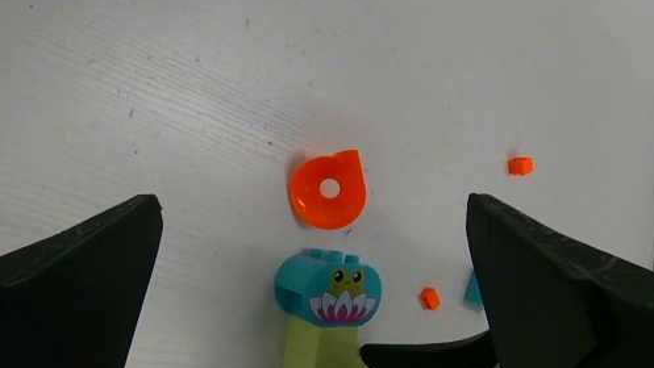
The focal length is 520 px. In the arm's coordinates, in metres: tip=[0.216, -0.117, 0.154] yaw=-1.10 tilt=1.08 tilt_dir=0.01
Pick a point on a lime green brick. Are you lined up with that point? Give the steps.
Lime green brick: at (321, 362)
Where the gripper would land if lowered vertically: (136, 187)
Gap right in the image ≈ 0.099 m
Gap up in the image ≈ -0.106 m
Image right, in the arm's axes = (cos(yaw), sin(yaw)) = (cos(-1.10), sin(-1.10)) = (0.454, -0.891)
Image up, in the arm's axes = (-sin(yaw), cos(yaw)) = (0.891, 0.454)
Move = gap right × image right + gap up × image up = 0.099 × (0.454, -0.891) + (-0.106) × (0.891, 0.454) = (-0.049, -0.136) m
Target = tip + move = (0.216, -0.117) + (-0.049, -0.136) = (0.167, -0.253) m
Distance to move = √((-0.049)² + (-0.136)²) = 0.145 m
Lined up (within 0.02 m)? 0.145 ≥ 0.02, so no
